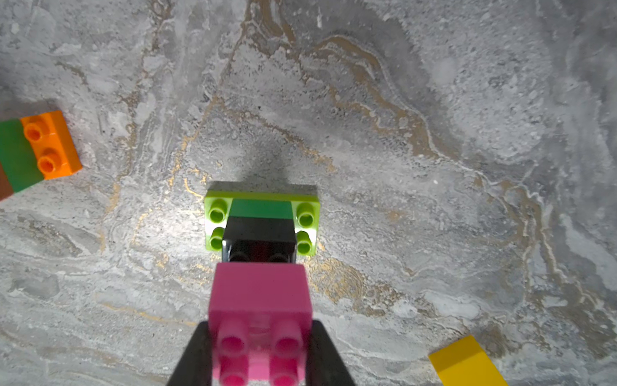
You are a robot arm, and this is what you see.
Q1. dist the spot at (258, 30) to the pink brick at (259, 295)?
A1. About 11 cm

Q2. Say the depth of the spot at (258, 30).
A2. About 13 cm

Q3. What's the depth of the spot at (376, 308) in this frame?
A3. About 20 cm

Q4. How far is the pink brick at (259, 295) from me, looking through this camera?
A4. About 9 cm

Q5. How far is the spot at (515, 12) from where the picture was taken?
A5. About 15 cm

Q6. Compute the depth of the spot at (233, 213) in camera coordinates.
A6. About 14 cm

Q7. What's the camera depth reading for the spot at (349, 227)?
A7. About 18 cm

